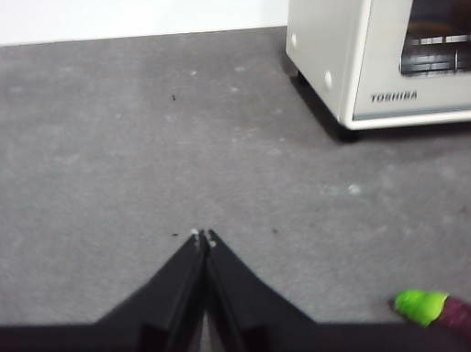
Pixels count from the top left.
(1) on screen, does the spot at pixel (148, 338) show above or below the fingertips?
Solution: In the picture, the spot at pixel (148, 338) is below the fingertips.
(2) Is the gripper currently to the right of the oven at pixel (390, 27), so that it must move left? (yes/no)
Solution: no
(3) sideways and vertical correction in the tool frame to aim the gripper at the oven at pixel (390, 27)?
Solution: Move 14.6 centimetres to the right and 5.4 centimetres up.
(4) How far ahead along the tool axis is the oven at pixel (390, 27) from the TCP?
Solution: Looks like 24.2 centimetres.
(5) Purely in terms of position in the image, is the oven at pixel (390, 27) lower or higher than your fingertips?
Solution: In the image, the oven at pixel (390, 27) appears higher than the fingertips.
